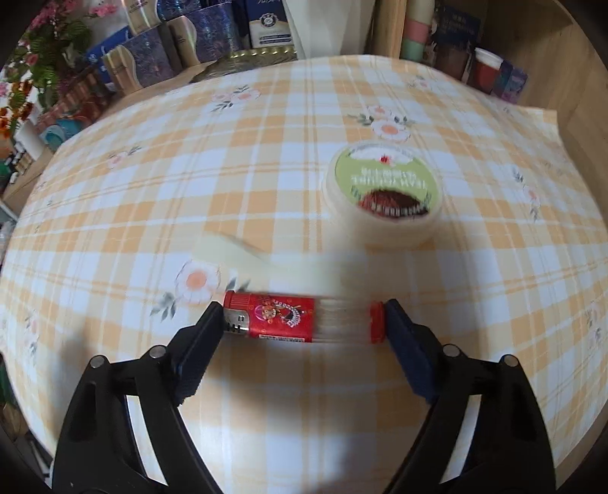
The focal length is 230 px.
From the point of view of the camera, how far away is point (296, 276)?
130 millimetres

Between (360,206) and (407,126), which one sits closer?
(360,206)

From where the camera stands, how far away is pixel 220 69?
0.372 m

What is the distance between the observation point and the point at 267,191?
0.160m

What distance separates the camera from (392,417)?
3.54 inches

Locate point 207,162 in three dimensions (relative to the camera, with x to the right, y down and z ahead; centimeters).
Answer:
(-8.3, -7.0, 18.0)

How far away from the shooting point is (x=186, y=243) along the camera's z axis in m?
0.142

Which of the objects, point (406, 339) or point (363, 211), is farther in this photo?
point (363, 211)

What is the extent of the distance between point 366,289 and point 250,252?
0.230 feet

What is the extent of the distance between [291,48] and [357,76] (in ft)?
0.984

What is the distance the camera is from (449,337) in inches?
4.25

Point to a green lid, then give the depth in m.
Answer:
[384, 194], 0.134 m

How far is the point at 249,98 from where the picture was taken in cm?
23.3

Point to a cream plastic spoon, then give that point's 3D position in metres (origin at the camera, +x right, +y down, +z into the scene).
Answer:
(243, 255), at (-0.036, 0.007, 0.137)

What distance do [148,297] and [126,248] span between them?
0.169 feet

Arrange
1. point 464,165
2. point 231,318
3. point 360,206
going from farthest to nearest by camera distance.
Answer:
point 464,165 > point 360,206 > point 231,318

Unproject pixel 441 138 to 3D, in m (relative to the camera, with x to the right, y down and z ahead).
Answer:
(0.139, -0.107, 0.191)

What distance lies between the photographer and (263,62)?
1.221 ft

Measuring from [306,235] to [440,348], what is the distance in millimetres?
98
